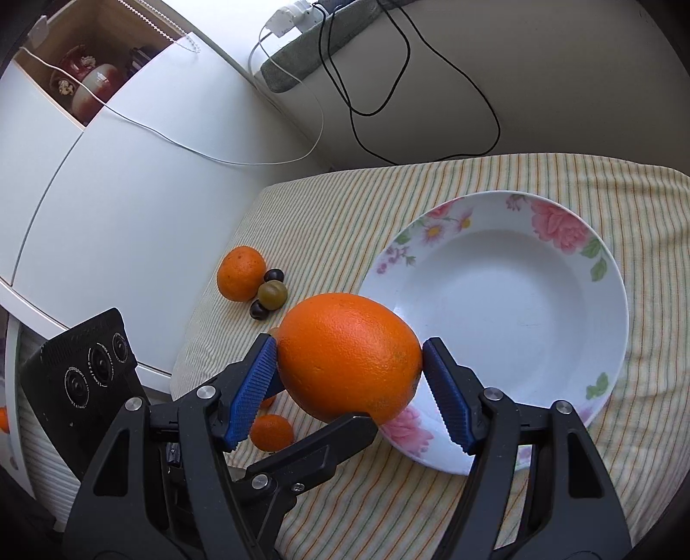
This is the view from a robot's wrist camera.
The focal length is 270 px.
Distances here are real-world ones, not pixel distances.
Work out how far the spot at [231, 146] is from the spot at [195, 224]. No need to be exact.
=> about 0.18 m
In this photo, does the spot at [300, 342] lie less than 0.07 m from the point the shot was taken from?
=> nope
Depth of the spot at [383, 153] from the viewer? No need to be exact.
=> about 0.52 m
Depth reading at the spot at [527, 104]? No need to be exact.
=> about 0.27 m
